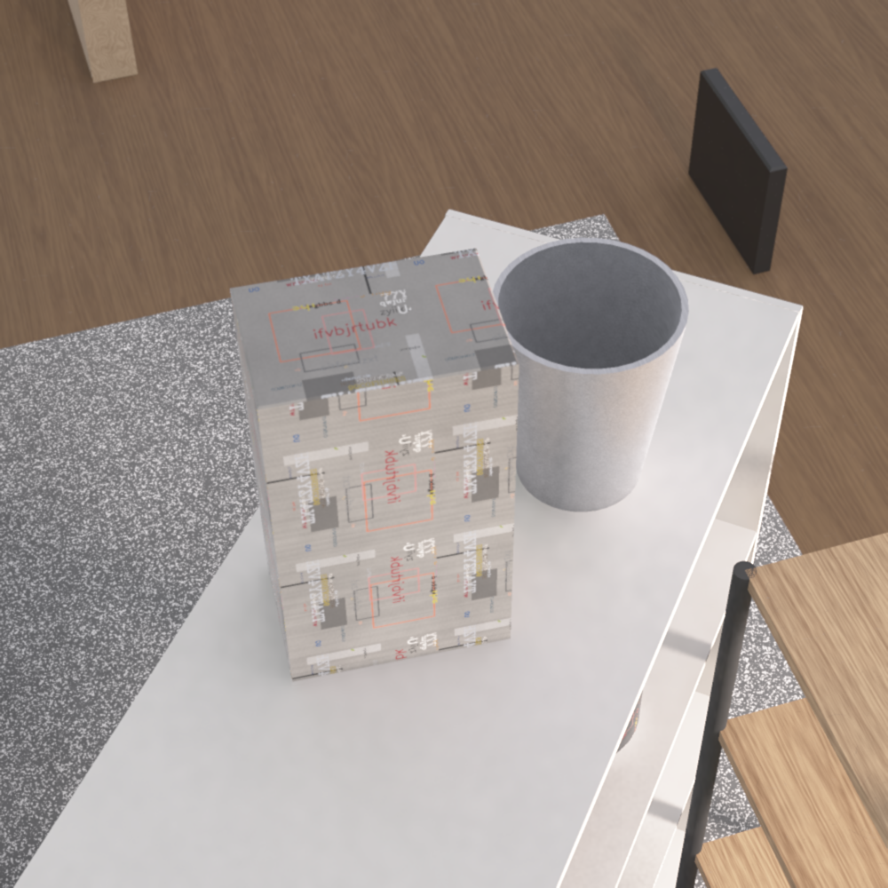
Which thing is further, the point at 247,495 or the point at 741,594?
the point at 247,495

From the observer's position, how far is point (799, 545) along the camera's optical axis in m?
2.548

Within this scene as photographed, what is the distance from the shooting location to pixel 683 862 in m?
1.146

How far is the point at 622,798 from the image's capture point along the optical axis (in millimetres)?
925

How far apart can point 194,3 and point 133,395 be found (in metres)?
2.026

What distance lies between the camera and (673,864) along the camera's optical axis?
4.246 feet

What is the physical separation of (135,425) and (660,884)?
632 millimetres

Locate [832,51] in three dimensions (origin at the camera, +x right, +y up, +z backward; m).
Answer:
(0.731, 0.738, -3.338)

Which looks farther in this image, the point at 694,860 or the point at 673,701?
the point at 694,860

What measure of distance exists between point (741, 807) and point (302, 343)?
79.3 cm

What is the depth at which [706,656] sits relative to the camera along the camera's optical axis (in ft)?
3.229

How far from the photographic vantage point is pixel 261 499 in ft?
2.422

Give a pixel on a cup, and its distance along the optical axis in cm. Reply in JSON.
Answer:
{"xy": [597, 328], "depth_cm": 82.2}

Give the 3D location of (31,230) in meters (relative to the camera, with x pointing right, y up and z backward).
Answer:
(-0.703, 0.364, -3.021)

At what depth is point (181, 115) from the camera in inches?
127.05

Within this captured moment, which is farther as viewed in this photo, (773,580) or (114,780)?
(773,580)

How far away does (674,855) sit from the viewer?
129.9 cm

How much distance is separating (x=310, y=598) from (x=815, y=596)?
1.021 ft
